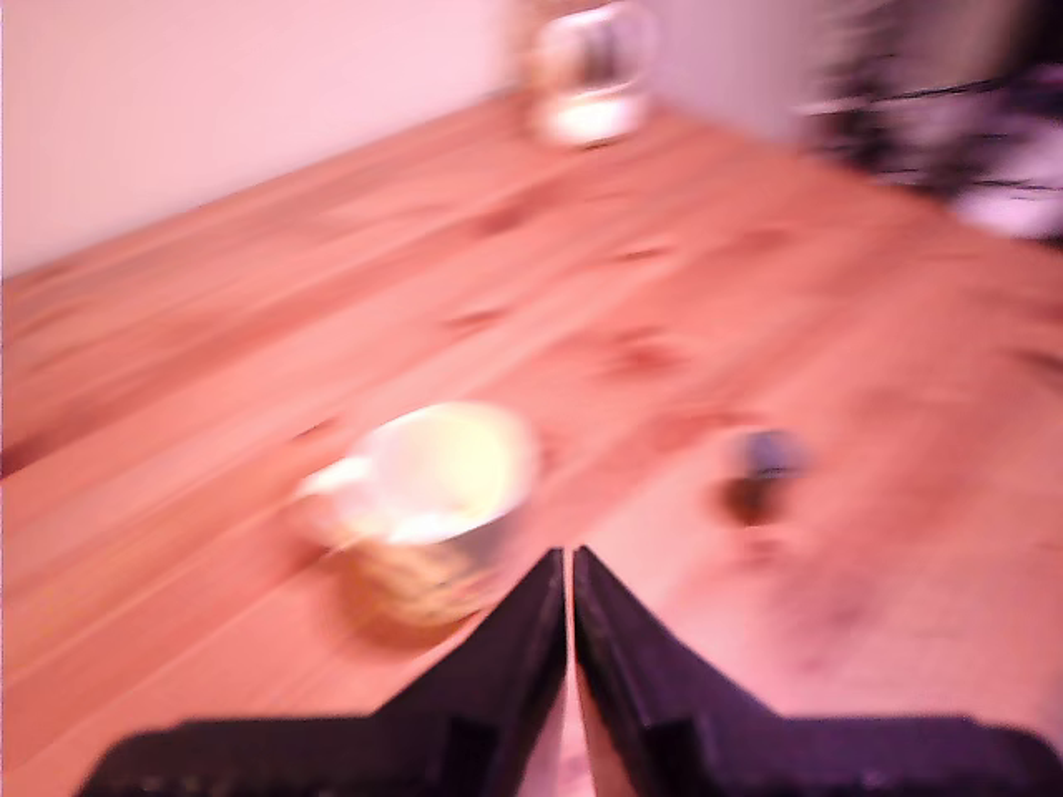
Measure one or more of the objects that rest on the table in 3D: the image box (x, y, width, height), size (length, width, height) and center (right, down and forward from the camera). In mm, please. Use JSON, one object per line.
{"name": "small dark blue object", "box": [746, 430, 56, 50], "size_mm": [65, 28, 40], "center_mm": [145, 36, 446]}

